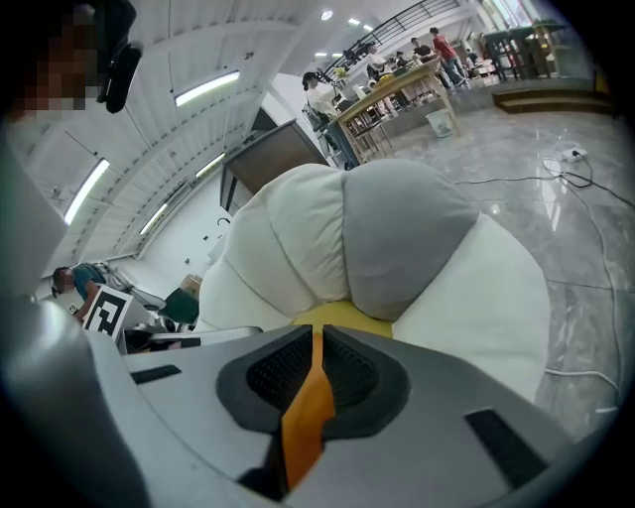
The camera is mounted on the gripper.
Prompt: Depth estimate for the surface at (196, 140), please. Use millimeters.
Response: around 2596 millimeters

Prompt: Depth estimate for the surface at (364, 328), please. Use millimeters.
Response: around 293 millimeters

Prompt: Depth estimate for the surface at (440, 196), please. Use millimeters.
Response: around 174 millimeters

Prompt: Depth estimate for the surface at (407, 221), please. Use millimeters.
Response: around 204 millimeters

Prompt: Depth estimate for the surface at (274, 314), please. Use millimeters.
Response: around 451 millimeters

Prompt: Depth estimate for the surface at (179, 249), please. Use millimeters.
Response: around 3859 millimeters

